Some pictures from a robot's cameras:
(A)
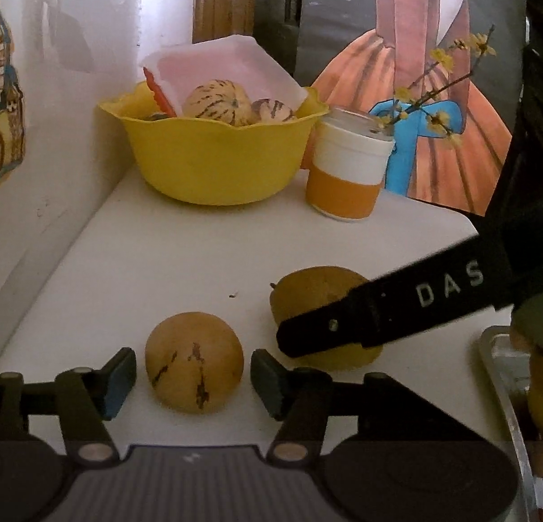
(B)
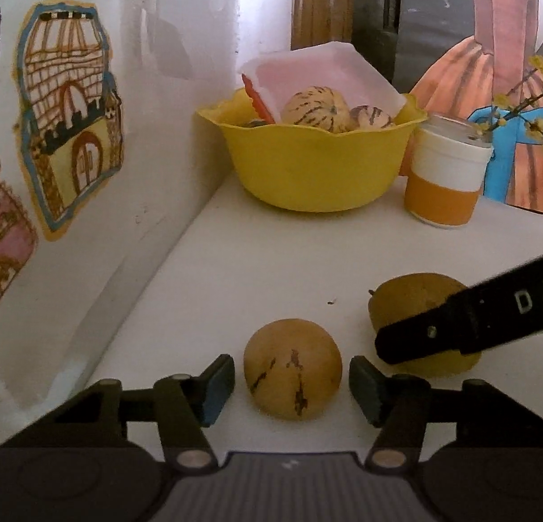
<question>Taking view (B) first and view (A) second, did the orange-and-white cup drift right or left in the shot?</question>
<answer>left</answer>
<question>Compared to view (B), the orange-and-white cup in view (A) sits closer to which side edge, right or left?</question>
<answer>left</answer>
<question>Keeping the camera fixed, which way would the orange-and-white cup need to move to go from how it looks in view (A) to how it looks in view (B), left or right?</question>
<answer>right</answer>
